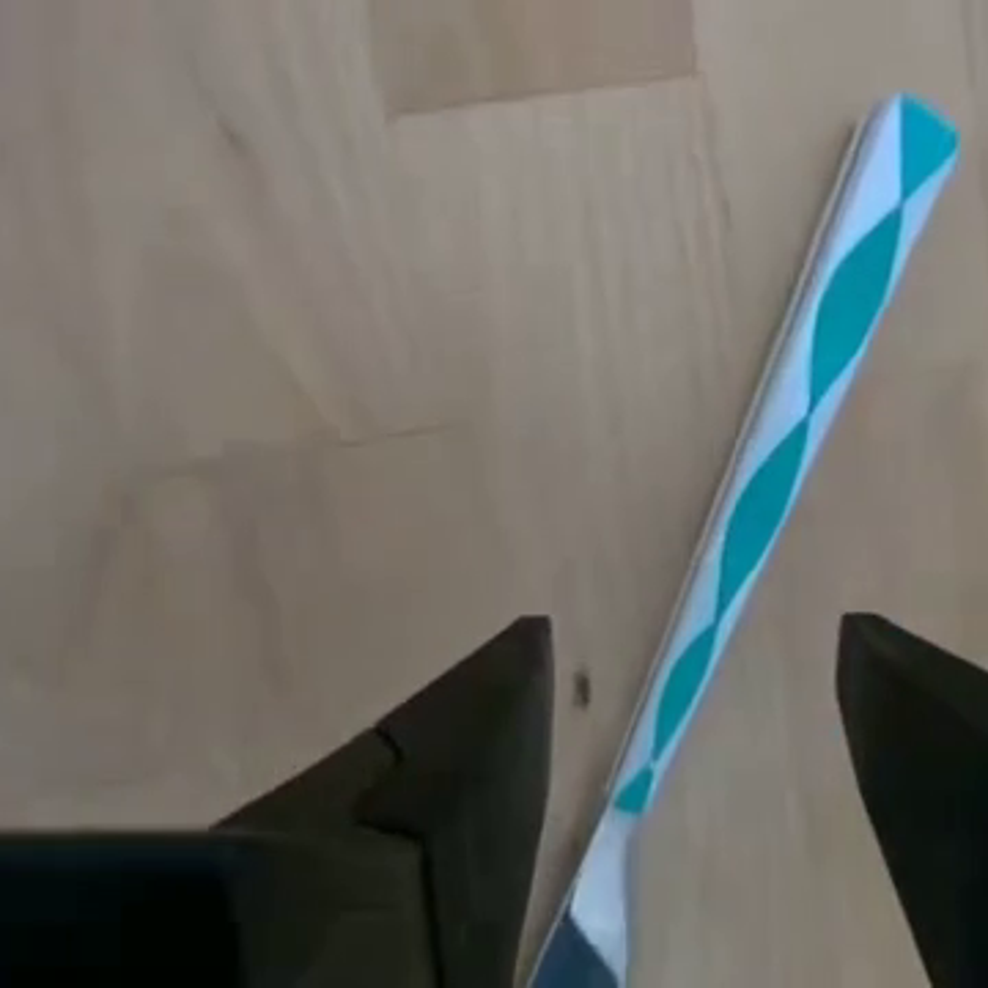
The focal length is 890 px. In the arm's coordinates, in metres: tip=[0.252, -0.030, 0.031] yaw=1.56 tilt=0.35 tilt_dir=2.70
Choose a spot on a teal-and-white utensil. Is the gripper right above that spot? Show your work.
Teal-and-white utensil: pixel (783, 470)
Where the gripper would land: (638, 603)
Gap right in the image ≈ 0.023 m
Gap up in the image ≈ 0.021 m
Image right, in the arm's axes = (cos(yaw), sin(yaw)) = (cos(1.56), sin(1.56)) = (0.011, 1.000)
Image up, in the arm's axes = (-sin(yaw), cos(yaw)) = (-1.000, 0.011)
Move = gap right * image right + gap up * image up = 0.023 * (0.011, 1.000) + 0.021 * (-1.000, 0.011) = (-0.021, 0.023) m
New position = tip + move = (0.252, -0.030) + (-0.021, 0.023) = (0.231, -0.007) m
Length of the move = sqrt((-0.021)^2 + 0.023^2) = 0.031 m
Lined up (within 0.02 m)? 0.031 >= 0.02, so no
